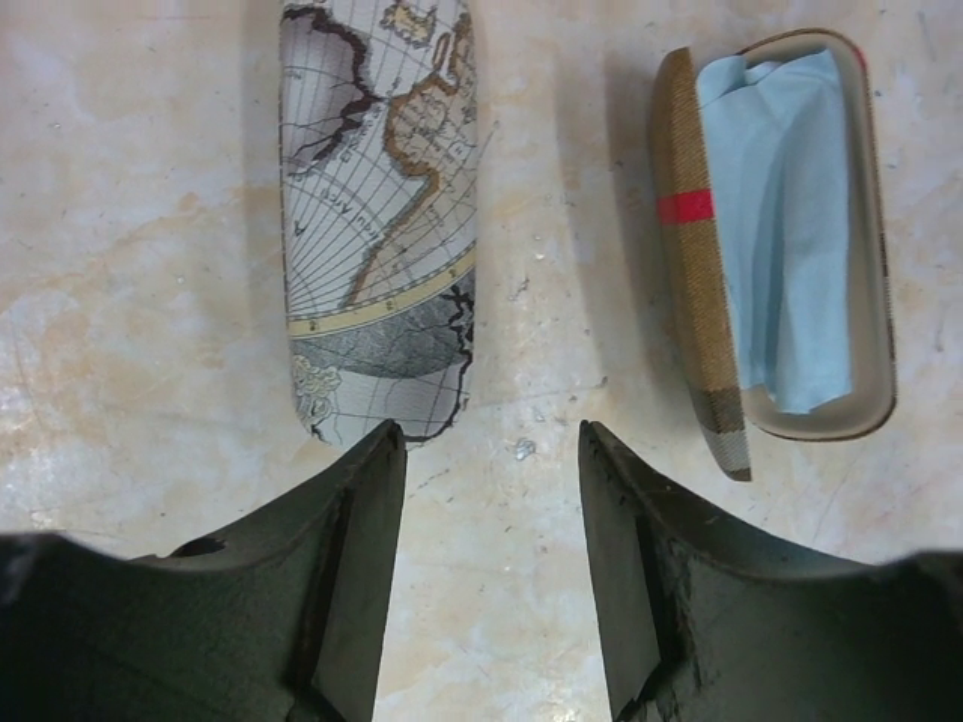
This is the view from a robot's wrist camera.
Straight-line range from the fingertips to the light blue cloth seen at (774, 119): 0.171 meters.
